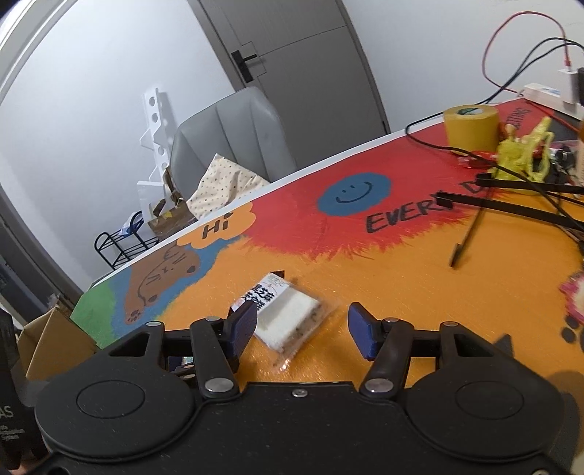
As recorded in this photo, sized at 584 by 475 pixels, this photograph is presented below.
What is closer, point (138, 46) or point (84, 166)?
point (138, 46)

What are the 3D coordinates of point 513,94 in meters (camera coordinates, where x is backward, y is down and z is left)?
(-0.406, -0.331, -0.483)

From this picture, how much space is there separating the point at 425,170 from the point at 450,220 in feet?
0.338

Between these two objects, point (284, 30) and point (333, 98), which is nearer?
point (284, 30)

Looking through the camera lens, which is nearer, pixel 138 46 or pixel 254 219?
pixel 254 219

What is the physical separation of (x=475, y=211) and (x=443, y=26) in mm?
860

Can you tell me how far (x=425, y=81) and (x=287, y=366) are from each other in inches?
48.77

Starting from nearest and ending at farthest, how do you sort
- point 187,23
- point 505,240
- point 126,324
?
point 505,240, point 126,324, point 187,23

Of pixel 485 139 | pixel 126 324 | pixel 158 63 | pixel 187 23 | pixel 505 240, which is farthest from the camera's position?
pixel 158 63

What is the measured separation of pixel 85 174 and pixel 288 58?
5.922 ft

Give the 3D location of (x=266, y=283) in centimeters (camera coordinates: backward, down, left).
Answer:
(-22.3, 3.5, 2.7)

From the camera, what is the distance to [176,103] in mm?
1529

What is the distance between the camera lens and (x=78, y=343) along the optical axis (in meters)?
0.234

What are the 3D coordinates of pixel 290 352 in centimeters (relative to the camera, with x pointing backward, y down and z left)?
(-18.4, 8.0, 0.7)

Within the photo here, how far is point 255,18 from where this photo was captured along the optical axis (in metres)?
1.269

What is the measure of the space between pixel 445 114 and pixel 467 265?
223 mm

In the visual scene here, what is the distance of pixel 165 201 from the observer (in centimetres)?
167.7

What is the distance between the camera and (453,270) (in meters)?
0.189

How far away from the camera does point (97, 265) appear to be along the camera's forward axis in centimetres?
220.8

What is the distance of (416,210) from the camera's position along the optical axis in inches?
10.21

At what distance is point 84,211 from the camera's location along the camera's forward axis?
1.859 meters

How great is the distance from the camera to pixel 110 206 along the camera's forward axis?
1.874 m

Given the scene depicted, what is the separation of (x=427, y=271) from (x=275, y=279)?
0.408ft
